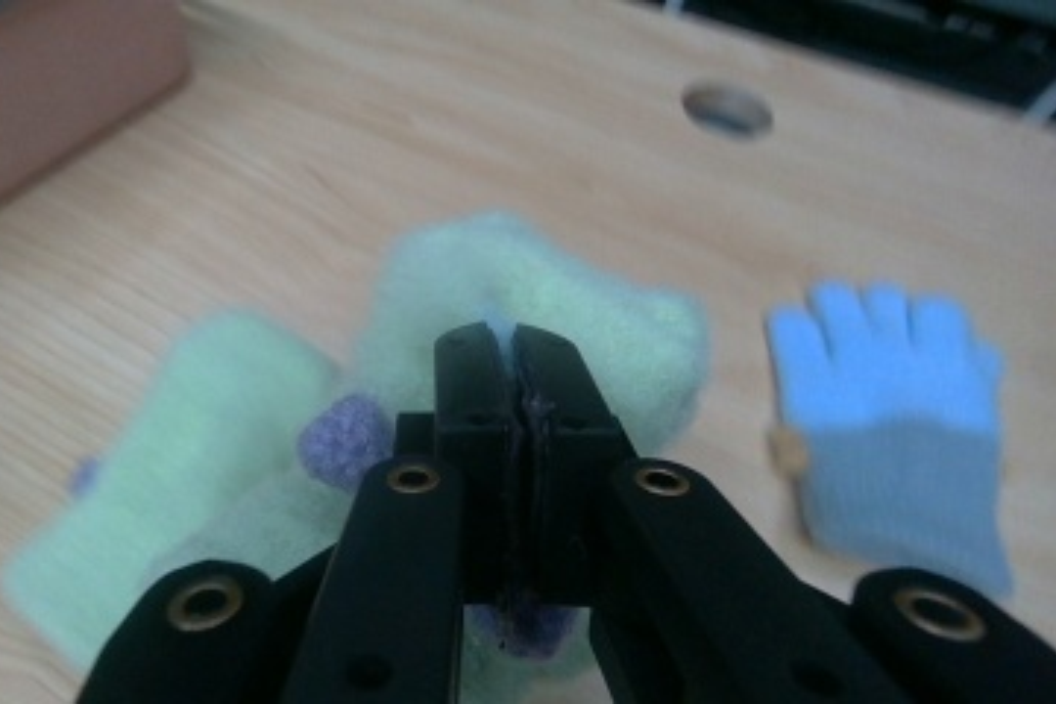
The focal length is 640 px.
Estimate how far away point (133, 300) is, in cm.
25.0
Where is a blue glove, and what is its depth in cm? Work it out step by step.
Location: (887, 371)
Opposite edges: (806, 443), (999, 435)
Size in pixels = √((999 - 806)² + (443 - 435)²) = 193 px
Real size ≈ 6.9 cm
Depth = focal length × real size / size in pixels = 640 × 6.9 / 193 = 22.9 cm
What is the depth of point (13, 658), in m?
0.18
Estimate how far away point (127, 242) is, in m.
0.27
